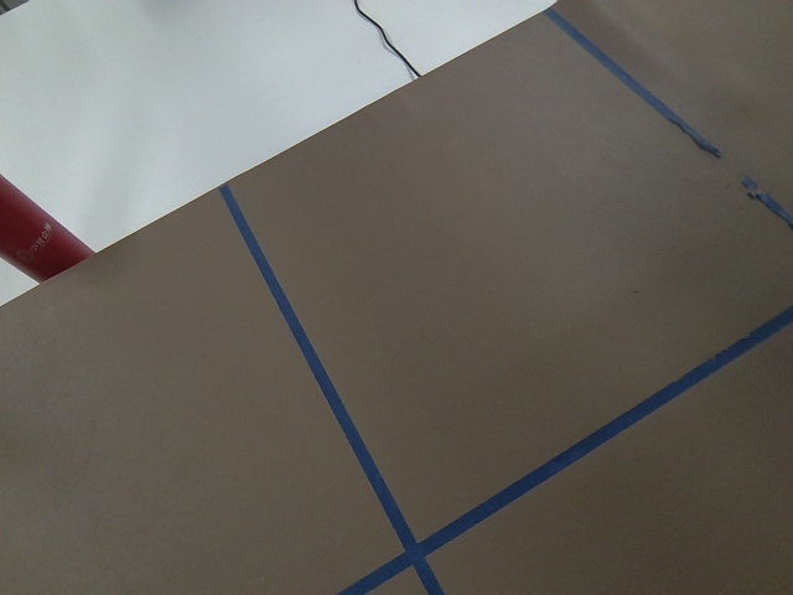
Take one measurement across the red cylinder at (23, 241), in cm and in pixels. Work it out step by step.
Real size ≈ 6.1 cm
Edge pixels: (7, 261), (47, 213)
Size in pixels = sqrt((47 - 7)^2 + (261 - 213)^2) = 62 px
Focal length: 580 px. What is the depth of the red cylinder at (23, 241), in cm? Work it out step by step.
Depth = focal length * real size / size in pixels = 580 * 6.1 / 62 = 57.1 cm
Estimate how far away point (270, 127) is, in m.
0.763
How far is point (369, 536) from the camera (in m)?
0.423
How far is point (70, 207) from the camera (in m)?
0.756
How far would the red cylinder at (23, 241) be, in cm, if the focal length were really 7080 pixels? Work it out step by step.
Depth = focal length * real size / size in pixels = 7080 * 6.1 / 62 = 696.6 cm
